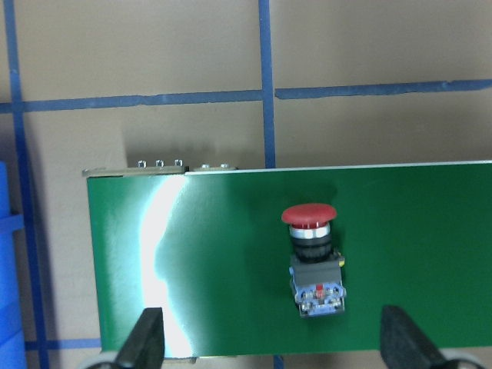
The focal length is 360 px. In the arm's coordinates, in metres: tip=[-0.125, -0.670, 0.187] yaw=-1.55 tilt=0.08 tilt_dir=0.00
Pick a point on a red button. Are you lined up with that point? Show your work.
Red button: pixel (306, 215)
Spot straight below the gripper: (264, 253)
Gap right in the picture ~ 0.031 m
Gap up in the picture ~ 0.032 m
Picture right, in the arm's axes = (cos(yaw), sin(yaw)) = (cos(-1.55), sin(-1.55)) = (0.021, -1.000)
Picture up, in the arm's axes = (-sin(yaw), cos(yaw)) = (1.000, 0.021)
Move = gap right * picture right + gap up * picture up = 0.031 * (0.021, -1.000) + 0.032 * (1.000, 0.021) = (0.033, -0.030) m
Target = tip + move = (-0.125, -0.670) + (0.033, -0.030) = (-0.092, -0.700) m
Distance to move = sqrt(0.033**2 + (-0.030)**2) = 0.045 m
Lined up (within 0.02 m)? 0.045 >= 0.02, so no
